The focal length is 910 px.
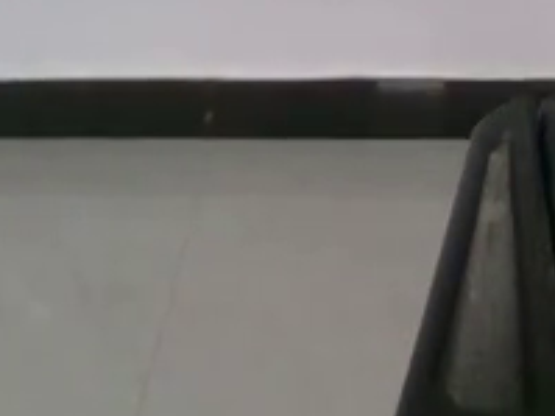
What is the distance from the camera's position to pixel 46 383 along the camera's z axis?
622 millimetres

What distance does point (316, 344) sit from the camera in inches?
24.07

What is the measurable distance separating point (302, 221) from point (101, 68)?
19.4cm

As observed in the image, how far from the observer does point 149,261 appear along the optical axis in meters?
0.68

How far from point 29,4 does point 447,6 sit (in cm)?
30.1

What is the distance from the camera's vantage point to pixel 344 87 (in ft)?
2.29

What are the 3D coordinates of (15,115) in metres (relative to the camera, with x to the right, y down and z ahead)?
(-0.199, -0.072, 0.751)

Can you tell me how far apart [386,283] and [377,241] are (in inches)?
1.47

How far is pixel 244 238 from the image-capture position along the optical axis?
67.6 cm

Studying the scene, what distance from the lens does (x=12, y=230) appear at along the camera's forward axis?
2.330 ft

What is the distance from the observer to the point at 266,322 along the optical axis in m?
0.63

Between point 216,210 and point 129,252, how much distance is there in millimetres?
68

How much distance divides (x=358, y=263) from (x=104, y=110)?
238 millimetres

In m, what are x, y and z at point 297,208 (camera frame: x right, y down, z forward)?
(0.015, 0.000, 0.689)

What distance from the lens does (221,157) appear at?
0.73 metres

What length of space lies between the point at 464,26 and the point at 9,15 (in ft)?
1.08

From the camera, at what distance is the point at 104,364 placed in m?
0.62

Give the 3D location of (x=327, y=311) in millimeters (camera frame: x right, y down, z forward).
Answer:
(35, 70, 628)
